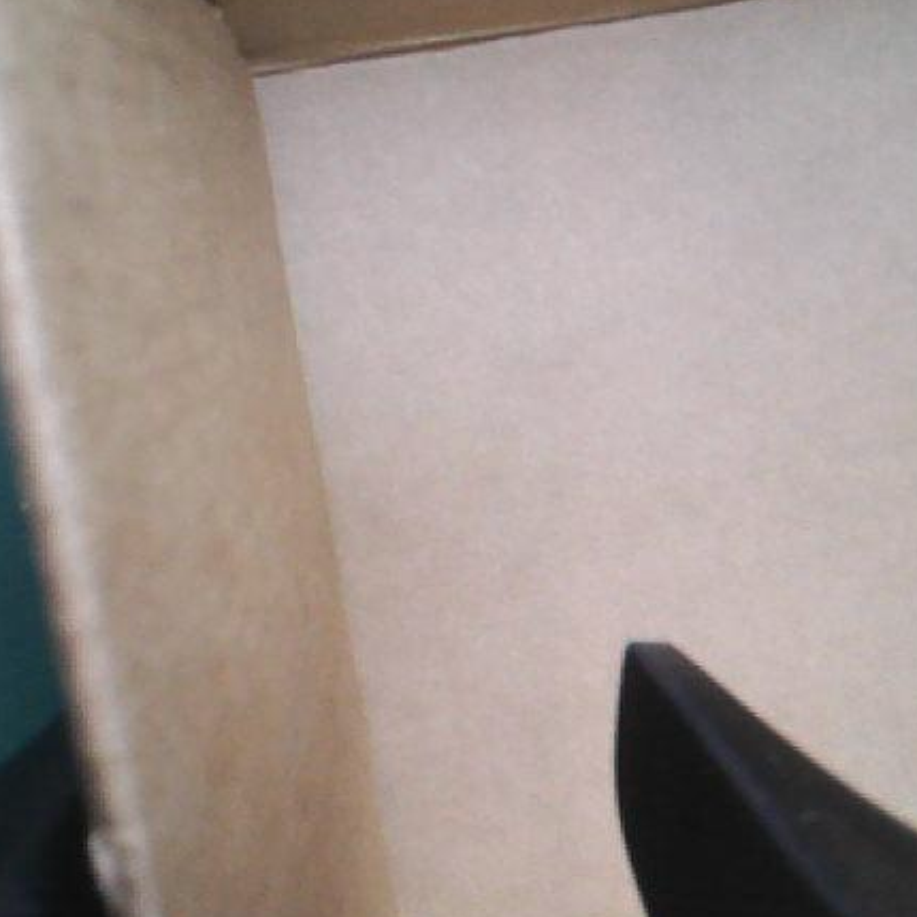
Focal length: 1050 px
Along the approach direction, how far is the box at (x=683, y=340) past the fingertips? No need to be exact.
around 0.08 m
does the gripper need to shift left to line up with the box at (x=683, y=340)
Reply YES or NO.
NO
